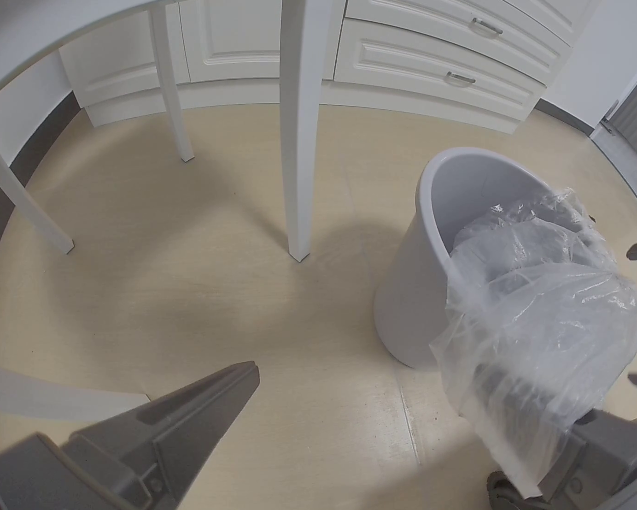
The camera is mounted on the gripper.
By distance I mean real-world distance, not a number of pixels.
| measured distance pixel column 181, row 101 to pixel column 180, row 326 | 0.641 m. |
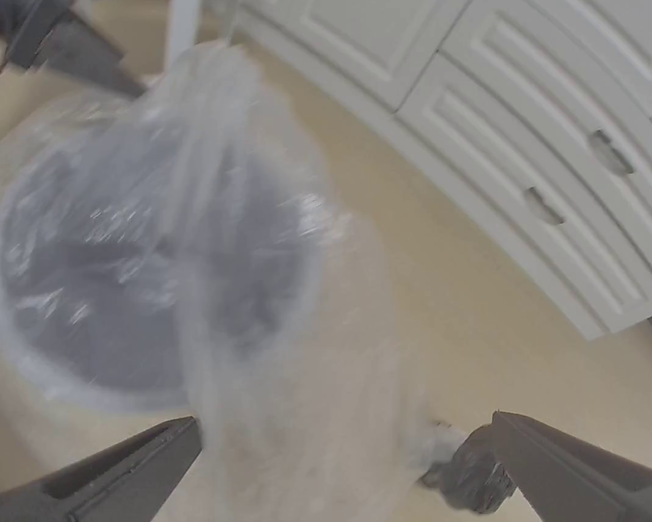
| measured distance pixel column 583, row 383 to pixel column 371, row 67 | 0.930 m. |
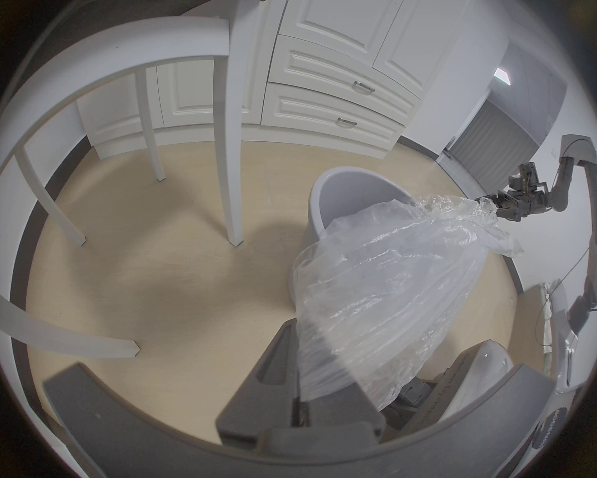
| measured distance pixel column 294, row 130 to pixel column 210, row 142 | 0.377 m. |
